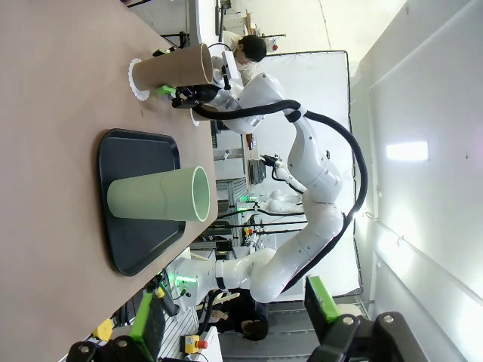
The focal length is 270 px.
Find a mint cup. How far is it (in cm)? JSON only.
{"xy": [154, 194], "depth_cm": 39.5}
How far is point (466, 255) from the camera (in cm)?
169.4
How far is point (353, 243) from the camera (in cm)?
331.4
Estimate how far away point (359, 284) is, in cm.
332.2
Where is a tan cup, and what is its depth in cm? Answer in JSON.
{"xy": [173, 69], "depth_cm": 48.8}
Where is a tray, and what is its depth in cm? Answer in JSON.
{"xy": [139, 147], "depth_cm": 54.3}
